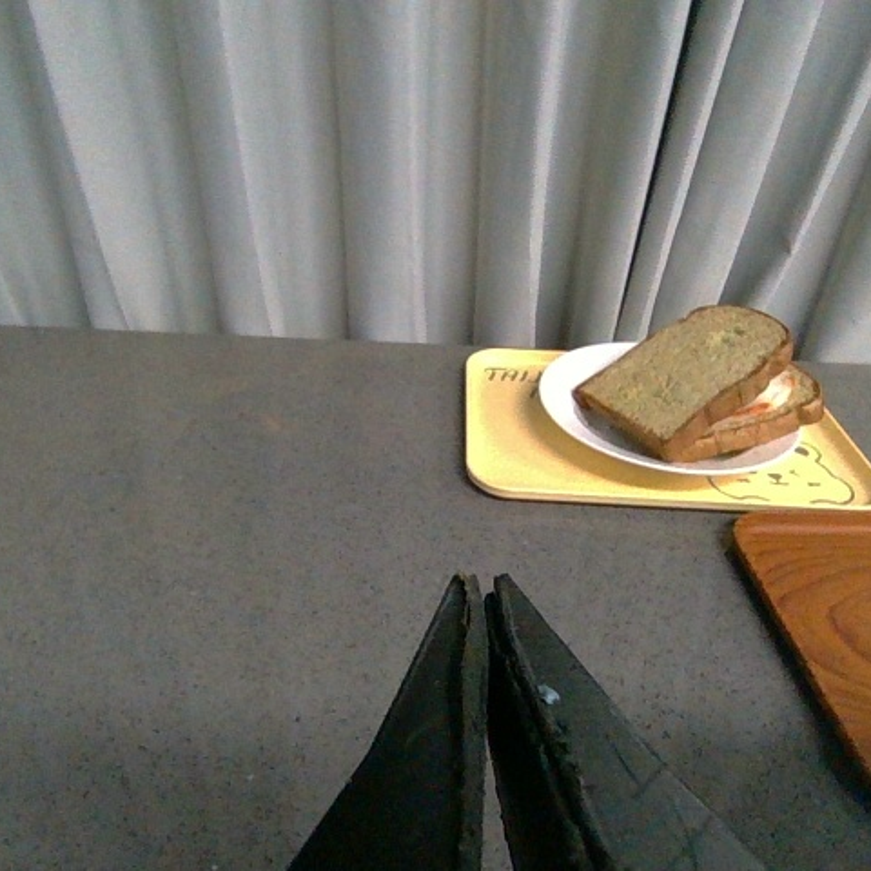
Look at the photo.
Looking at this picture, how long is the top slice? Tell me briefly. Approximately 14.5 centimeters.
